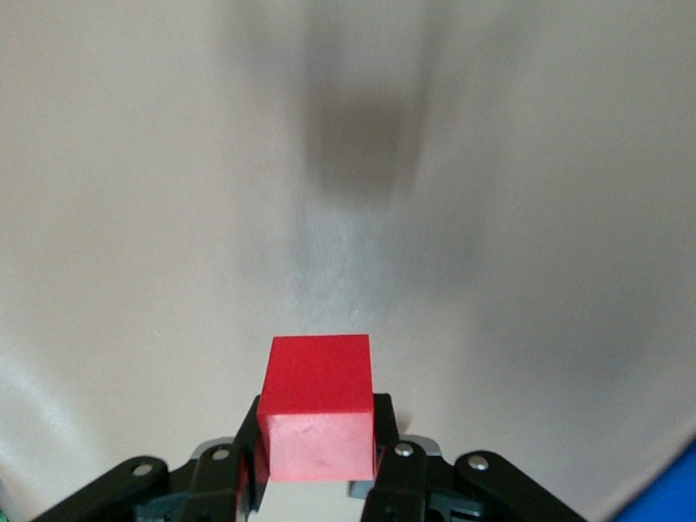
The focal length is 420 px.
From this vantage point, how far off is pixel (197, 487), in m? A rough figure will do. 0.10 m
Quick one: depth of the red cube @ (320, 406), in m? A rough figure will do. 0.13 m
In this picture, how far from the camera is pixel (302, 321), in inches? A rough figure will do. 10 in
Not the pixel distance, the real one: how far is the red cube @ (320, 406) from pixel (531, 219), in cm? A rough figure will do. 15 cm
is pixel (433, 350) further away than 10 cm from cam Yes
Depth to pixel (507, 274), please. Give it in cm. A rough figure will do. 23 cm
